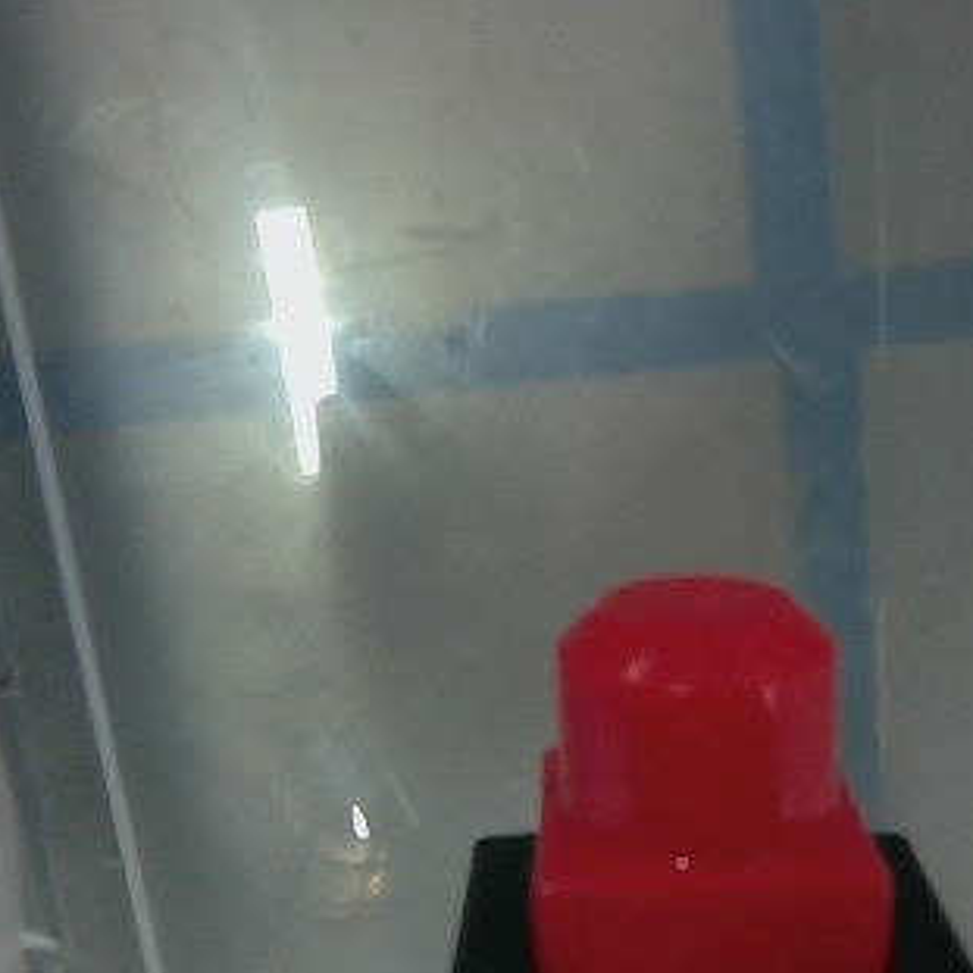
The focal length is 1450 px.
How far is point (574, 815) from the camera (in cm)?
13.1
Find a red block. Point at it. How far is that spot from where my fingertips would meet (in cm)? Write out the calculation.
Where the fingertips would meet: pixel (690, 923), depth ≈ 16.0 cm
Red block: pixel (711, 880), depth ≈ 12.0 cm
Ahead = object depth - fingertip depth = 12.0 - 16.0 = -4.0 cm
Right of the fingertips ≈ -0.1 cm
Down from the fingertips ≈ -1.8 cm
Distance = √(ahead² + right² + down²) = √((-4.0)² + (-0.1)² + (-1.8)²) = 4.4 cm
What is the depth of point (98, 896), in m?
0.189
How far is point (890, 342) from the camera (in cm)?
17.8
